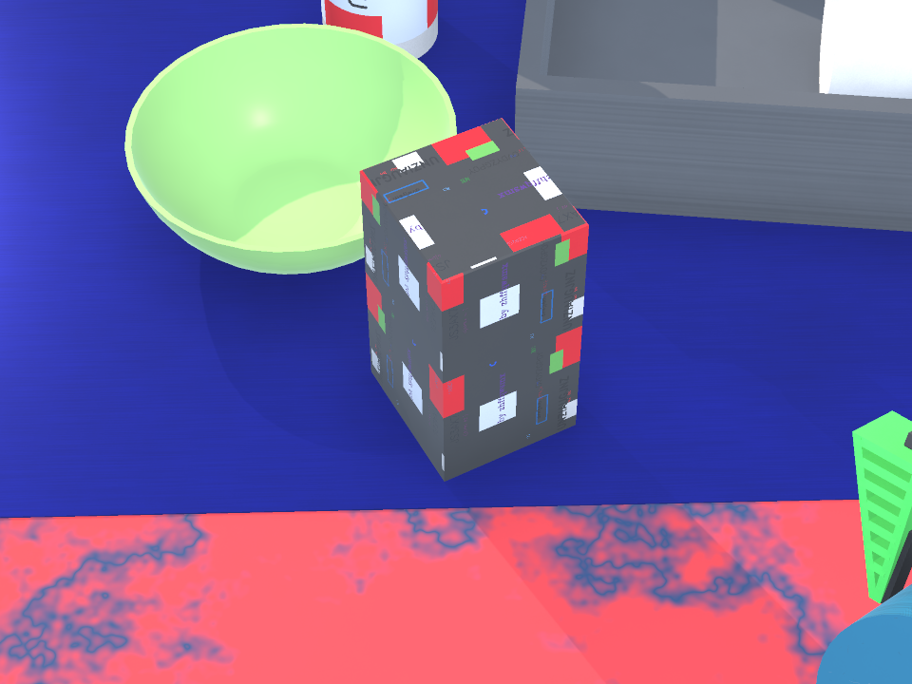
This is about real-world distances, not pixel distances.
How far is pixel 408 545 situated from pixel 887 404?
0.22 metres

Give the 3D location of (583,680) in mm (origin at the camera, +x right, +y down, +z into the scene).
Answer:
(51, 135, 781)

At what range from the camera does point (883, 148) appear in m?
0.90

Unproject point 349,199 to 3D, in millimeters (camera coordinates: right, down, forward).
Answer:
(-52, -69, 950)

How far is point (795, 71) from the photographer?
101.1 centimetres

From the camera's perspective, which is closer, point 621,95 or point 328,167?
point 621,95

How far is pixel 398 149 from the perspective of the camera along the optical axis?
3.132ft

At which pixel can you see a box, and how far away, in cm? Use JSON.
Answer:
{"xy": [474, 295], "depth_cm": 76.3}

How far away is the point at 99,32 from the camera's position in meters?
1.04

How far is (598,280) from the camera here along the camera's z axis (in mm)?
920

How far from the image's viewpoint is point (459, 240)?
76.2cm

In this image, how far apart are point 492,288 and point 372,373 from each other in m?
0.13

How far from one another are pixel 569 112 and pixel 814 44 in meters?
0.19

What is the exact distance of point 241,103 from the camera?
968 millimetres

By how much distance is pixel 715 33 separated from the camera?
1.03 meters

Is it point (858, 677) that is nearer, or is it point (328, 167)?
point (858, 677)

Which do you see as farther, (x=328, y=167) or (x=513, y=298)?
(x=328, y=167)

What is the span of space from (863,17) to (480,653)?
1.203ft
